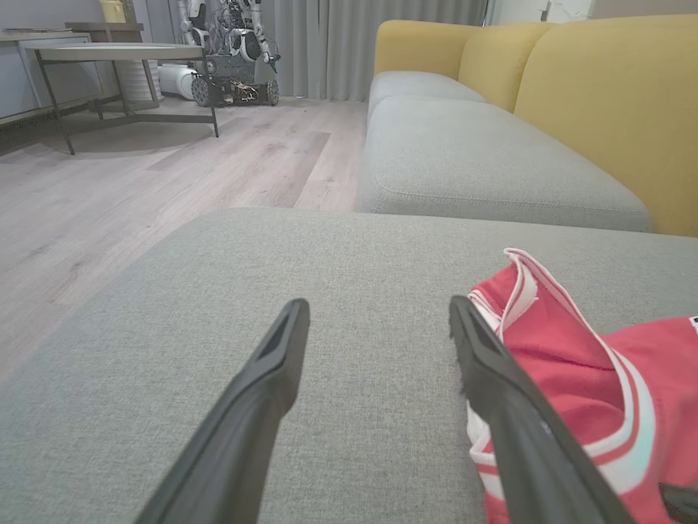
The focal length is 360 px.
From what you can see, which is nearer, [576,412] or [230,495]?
[230,495]

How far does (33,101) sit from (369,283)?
248.4cm

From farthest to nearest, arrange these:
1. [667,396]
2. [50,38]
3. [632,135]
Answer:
[50,38] > [632,135] > [667,396]

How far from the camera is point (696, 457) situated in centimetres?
14.4

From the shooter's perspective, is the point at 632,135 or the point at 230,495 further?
the point at 632,135

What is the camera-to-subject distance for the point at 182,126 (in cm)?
235.8

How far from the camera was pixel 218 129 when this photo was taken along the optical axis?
7.717 feet

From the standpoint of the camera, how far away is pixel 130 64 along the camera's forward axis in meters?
2.65

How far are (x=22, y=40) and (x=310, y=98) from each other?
2.22m

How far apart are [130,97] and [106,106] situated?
0.28 metres

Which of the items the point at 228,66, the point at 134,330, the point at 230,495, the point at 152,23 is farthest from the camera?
the point at 152,23

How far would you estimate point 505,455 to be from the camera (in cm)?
6.8

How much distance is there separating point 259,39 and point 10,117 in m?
1.89

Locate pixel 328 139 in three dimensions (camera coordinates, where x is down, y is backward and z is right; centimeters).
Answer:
(-75.2, -223.4, -12.2)

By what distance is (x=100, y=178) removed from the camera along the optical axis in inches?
61.49

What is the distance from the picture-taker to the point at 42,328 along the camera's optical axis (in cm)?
80.6

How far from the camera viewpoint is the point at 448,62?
2.58 meters

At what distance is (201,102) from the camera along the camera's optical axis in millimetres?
2976

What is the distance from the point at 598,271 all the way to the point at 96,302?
1.542 ft

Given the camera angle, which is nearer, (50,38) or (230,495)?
(230,495)

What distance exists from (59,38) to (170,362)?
106.01 inches

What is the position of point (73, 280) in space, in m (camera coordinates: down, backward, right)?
(0.049, -0.962, -0.719)

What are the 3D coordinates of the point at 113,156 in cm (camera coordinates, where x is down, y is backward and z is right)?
(-51.4, -181.3, -114.2)
